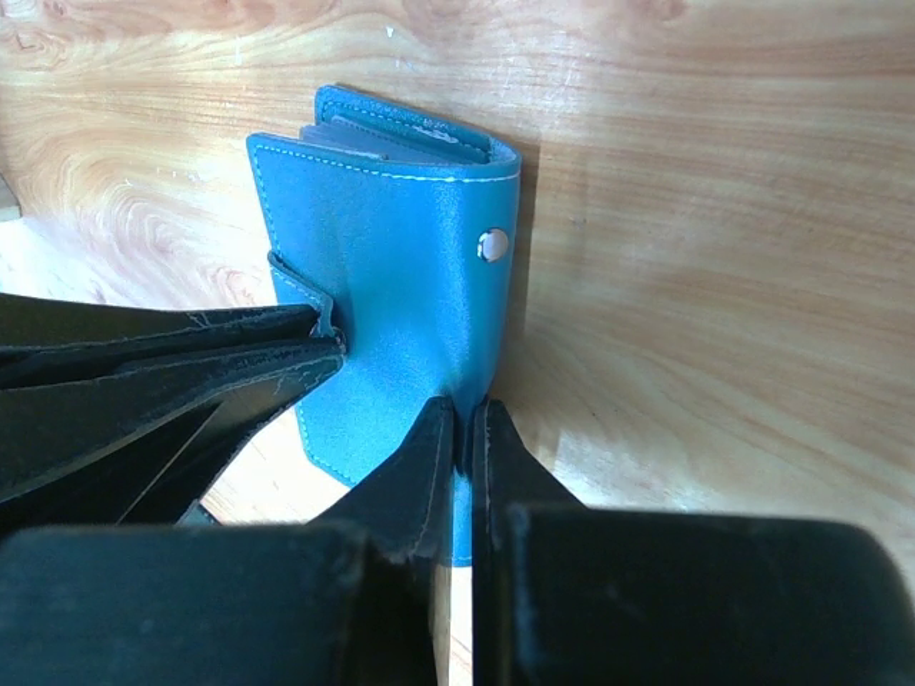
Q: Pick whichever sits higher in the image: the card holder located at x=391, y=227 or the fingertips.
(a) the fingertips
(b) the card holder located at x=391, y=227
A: b
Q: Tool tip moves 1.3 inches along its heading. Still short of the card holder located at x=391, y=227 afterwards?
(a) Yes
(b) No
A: b
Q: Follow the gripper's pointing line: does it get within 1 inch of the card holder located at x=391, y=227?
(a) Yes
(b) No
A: b
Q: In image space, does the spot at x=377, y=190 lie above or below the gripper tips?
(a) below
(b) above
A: b
